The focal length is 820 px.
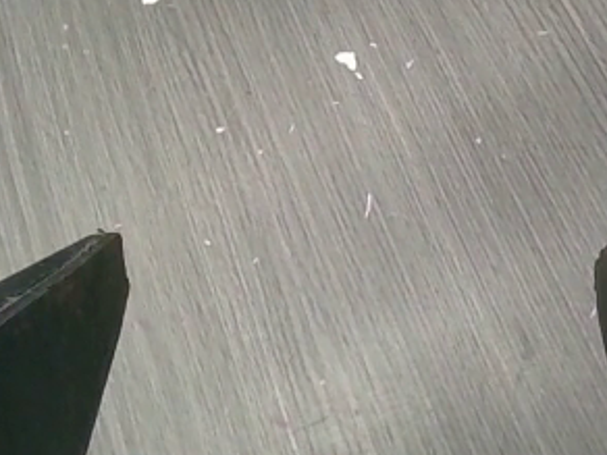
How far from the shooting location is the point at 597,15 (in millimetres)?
310

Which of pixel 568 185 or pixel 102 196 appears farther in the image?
pixel 102 196

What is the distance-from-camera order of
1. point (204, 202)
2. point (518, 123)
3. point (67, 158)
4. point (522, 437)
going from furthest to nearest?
point (67, 158) > point (204, 202) > point (518, 123) > point (522, 437)

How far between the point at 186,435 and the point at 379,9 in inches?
7.54

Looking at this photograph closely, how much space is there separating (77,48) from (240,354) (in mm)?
169

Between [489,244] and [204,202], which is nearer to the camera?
[489,244]

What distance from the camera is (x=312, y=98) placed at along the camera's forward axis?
0.345 metres

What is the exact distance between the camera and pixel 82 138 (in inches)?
14.97

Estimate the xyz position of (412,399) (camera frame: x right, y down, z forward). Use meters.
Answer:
(0.041, 0.063, 0.306)

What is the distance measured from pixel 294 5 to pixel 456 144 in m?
0.100

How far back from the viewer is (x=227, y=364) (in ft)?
1.094

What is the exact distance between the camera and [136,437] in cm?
34.0

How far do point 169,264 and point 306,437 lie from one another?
0.303 feet

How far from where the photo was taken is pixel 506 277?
302 millimetres

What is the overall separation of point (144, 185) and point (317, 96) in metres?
0.086

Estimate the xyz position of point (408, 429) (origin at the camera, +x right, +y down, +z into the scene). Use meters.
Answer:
(0.039, 0.073, 0.304)

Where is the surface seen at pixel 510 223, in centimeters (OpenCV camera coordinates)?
(7.9, -0.2, 30.6)

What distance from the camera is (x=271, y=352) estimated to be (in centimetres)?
32.8

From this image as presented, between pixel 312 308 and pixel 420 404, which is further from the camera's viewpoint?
pixel 312 308

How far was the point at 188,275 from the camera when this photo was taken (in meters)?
0.348

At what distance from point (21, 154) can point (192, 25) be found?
0.100 m

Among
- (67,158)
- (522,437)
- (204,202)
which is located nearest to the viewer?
(522,437)

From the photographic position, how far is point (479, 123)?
0.318 meters
